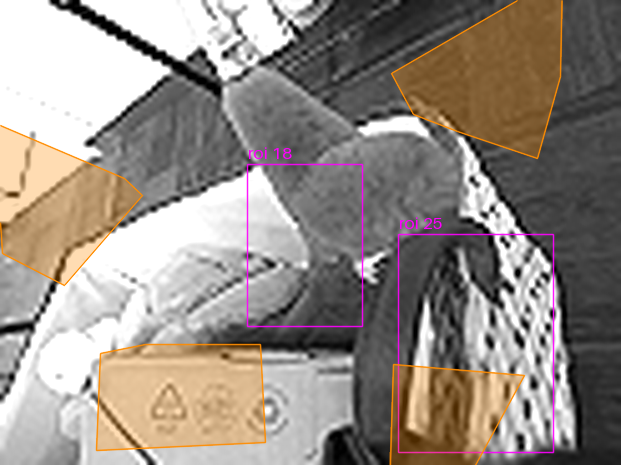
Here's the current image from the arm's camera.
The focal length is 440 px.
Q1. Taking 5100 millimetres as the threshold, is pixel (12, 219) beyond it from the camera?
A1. no

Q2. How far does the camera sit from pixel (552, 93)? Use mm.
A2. 725 millimetres

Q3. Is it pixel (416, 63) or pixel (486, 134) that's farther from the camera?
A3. pixel (416, 63)

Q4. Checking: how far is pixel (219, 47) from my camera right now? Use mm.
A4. 912 millimetres

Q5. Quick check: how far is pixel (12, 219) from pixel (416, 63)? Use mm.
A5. 2969 millimetres

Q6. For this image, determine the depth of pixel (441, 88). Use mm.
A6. 872 millimetres

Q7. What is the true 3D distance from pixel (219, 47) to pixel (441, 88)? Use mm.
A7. 458 millimetres

